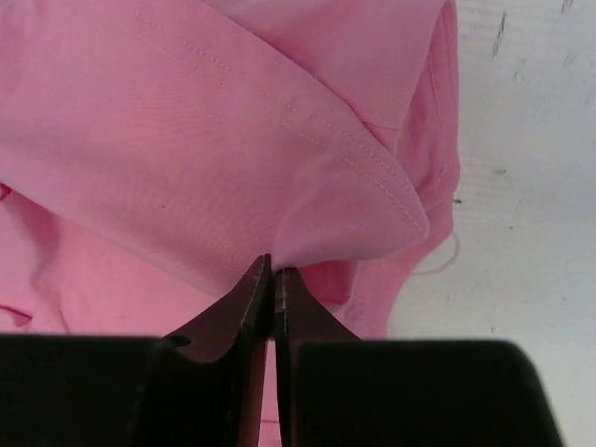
How far back from the lens is the spot at pixel 198,49? -> 6.8 inches
need distance the spot at pixel 198,49 to the spot at pixel 155,140 -> 1.7 inches
How far does the camera sit from the spot at pixel 99,37? -> 6.9 inches
Kindly provide the distance between the spot at pixel 99,37 and the spot at pixel 284,162. -> 3.9 inches
I want to know how far the spot at pixel 284,162 is from the camera. -> 6.9 inches
How long would a straight line from the spot at pixel 143,77 to the spot at pixel 184,122 be? -> 1.0 inches
Find the depth of the spot at pixel 143,77. -> 7.0 inches
Find the depth of the spot at pixel 155,140. -> 7.2 inches
